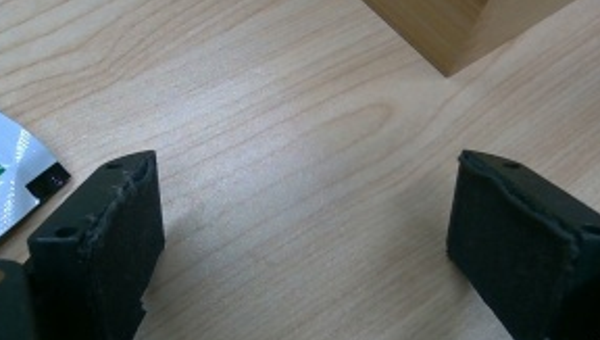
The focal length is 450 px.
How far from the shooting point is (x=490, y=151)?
0.119 meters

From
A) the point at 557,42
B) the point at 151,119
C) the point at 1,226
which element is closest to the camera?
the point at 1,226

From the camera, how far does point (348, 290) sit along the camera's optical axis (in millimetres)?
99

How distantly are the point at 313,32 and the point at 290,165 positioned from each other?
4.5 cm

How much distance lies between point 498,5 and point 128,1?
102 mm

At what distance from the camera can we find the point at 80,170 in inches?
4.27

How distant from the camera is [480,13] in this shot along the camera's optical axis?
0.359 feet

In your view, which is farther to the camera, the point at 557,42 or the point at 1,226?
the point at 557,42

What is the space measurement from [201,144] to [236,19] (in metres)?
0.044

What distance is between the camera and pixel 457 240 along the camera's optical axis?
0.094 metres

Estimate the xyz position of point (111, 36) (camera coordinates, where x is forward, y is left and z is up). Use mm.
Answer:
(129, 54, 38)

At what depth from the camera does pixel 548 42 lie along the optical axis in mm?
138

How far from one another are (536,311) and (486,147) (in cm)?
6.0

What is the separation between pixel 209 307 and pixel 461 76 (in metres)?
0.092

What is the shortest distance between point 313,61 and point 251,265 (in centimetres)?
6.1

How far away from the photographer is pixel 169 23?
0.436ft

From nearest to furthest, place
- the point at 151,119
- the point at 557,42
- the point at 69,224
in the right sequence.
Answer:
the point at 69,224, the point at 151,119, the point at 557,42

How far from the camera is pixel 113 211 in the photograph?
0.066m

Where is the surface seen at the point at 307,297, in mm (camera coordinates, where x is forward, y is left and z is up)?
(98, -1, -28)

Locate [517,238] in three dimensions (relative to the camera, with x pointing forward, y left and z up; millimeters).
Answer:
(70, -33, -11)

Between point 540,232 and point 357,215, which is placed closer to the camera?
point 540,232

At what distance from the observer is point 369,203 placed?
109 mm

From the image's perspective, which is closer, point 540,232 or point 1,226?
point 540,232
